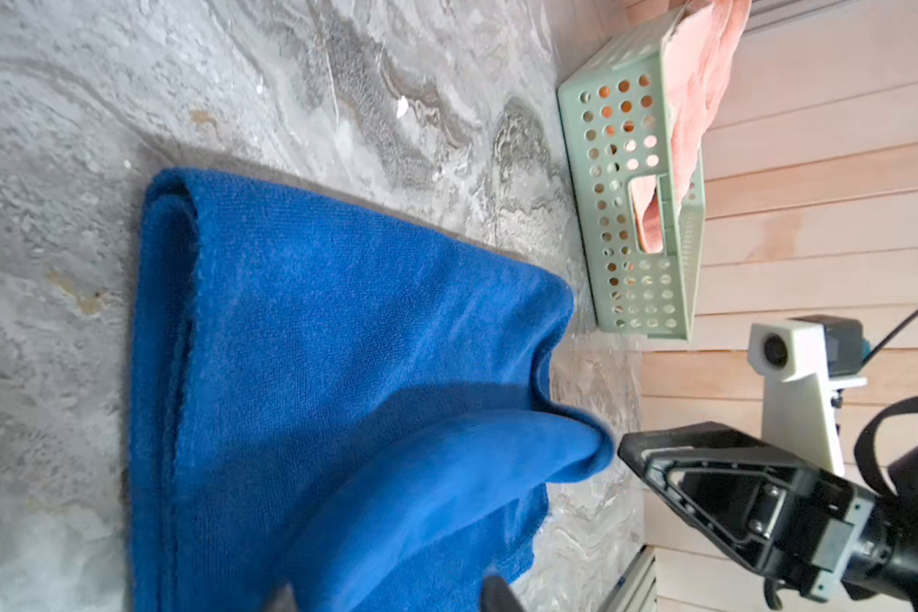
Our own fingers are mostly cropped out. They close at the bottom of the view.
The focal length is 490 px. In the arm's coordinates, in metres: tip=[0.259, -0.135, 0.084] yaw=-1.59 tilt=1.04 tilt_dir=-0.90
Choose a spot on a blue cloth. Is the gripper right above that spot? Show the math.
Blue cloth: at (350, 435)
Going straight down, the gripper lands at: (188, 545)
Offset right in the picture: about 0.064 m
Offset up in the picture: about 0.022 m
Picture right, in the arm's axes = (cos(yaw), sin(yaw)) = (cos(-1.59), sin(-1.59)) = (-0.019, -1.000)
Picture up, in the arm's axes = (-sin(yaw), cos(yaw)) = (1.000, -0.019)
Move = offset right * picture right + offset up * picture up = 0.064 * (-0.019, -1.000) + 0.022 * (1.000, -0.019) = (0.021, -0.064) m
Goal = tip + move = (0.259, -0.135) + (0.021, -0.064) = (0.280, -0.199) m
Length of the move = sqrt(0.021^2 + (-0.064)^2) = 0.067 m
Lined up (within 0.02 m)? 0.067 >= 0.02, so no
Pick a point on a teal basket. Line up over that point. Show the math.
Teal basket: at (613, 109)
Going straight down, the gripper lands at: (188, 545)
Offset right in the picture: about 0.341 m
Offset up in the picture: about 0.249 m
Picture right, in the arm's axes = (cos(yaw), sin(yaw)) = (cos(-1.59), sin(-1.59)) = (-0.019, -1.000)
Picture up, in the arm's axes = (-sin(yaw), cos(yaw)) = (1.000, -0.019)
Move = offset right * picture right + offset up * picture up = 0.341 * (-0.019, -1.000) + 0.249 * (1.000, -0.019) = (0.243, -0.346) m
Goal = tip + move = (0.259, -0.135) + (0.243, -0.346) = (0.502, -0.481) m
Length of the move = sqrt(0.243^2 + (-0.346)^2) = 0.423 m
Lined up already (within 0.02 m)? 0.423 >= 0.02, so no
